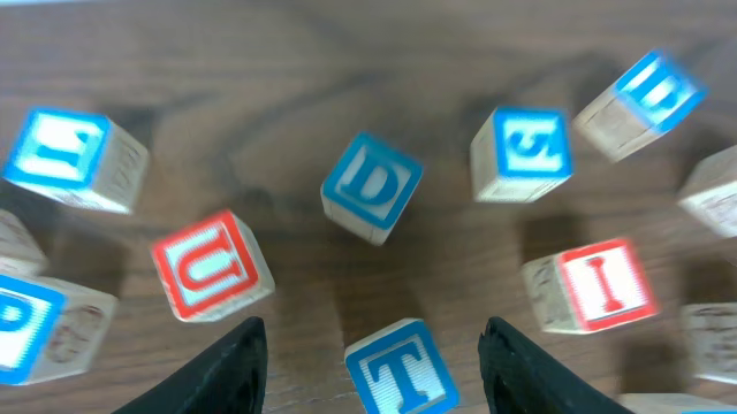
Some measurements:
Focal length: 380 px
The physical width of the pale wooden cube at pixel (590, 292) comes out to 29 mm.
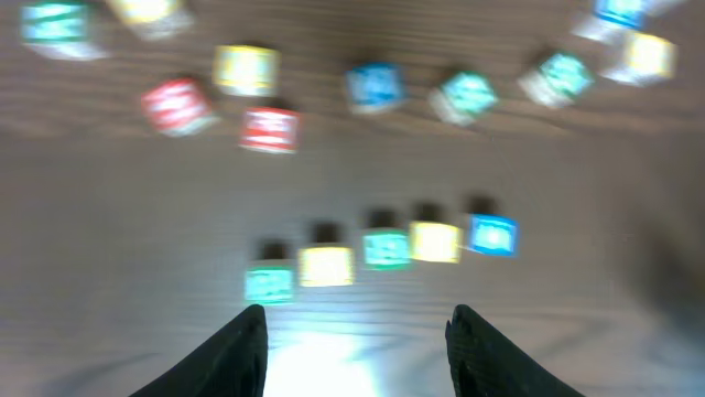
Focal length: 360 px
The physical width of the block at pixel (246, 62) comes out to 51 mm.
